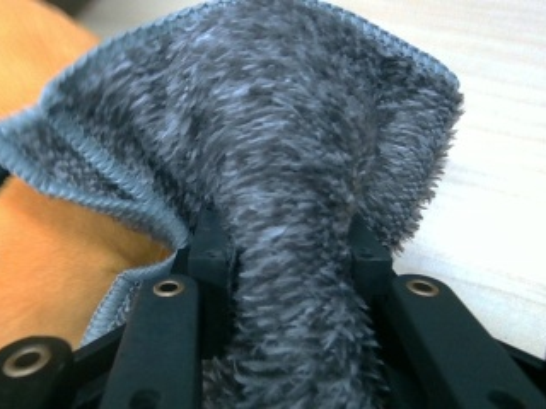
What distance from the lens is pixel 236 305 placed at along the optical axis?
7.3 cm

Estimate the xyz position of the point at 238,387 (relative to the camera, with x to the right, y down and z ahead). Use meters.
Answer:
(-0.007, 0.034, 0.069)

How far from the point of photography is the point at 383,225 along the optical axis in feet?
0.382

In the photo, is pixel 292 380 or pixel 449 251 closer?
pixel 292 380

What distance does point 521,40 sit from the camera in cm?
22.2

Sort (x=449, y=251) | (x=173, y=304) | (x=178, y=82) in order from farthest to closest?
(x=449, y=251), (x=178, y=82), (x=173, y=304)

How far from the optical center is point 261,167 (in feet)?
0.264

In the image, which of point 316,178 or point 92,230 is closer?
point 316,178

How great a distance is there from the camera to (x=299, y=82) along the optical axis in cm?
8.9

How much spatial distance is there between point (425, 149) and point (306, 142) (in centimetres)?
5.1

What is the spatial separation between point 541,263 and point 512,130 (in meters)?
0.069

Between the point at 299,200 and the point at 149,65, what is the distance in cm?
5.2

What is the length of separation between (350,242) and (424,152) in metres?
0.050

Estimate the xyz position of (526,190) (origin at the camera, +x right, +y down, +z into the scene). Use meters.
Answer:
(0.115, -0.007, 0.178)

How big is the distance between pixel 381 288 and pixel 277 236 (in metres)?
0.024

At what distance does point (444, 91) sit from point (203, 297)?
0.296ft

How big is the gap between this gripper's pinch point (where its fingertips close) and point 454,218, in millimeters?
101

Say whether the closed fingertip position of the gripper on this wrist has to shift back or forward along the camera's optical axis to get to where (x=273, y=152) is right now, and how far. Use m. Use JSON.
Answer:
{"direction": "back", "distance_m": 0.031}

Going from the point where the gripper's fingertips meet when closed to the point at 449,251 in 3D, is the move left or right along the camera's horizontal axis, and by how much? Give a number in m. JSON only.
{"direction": "right", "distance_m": 0.076}

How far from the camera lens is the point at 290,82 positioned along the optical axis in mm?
88

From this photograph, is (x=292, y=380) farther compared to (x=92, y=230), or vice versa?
(x=92, y=230)

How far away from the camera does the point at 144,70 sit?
0.298ft

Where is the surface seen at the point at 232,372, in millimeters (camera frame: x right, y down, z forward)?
(-8, 32, 70)

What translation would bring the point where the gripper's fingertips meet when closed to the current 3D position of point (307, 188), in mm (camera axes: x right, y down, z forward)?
(8, -10, -32)

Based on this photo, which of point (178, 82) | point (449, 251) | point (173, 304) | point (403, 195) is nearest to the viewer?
point (173, 304)

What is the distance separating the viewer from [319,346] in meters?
0.067

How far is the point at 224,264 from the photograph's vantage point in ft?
0.235
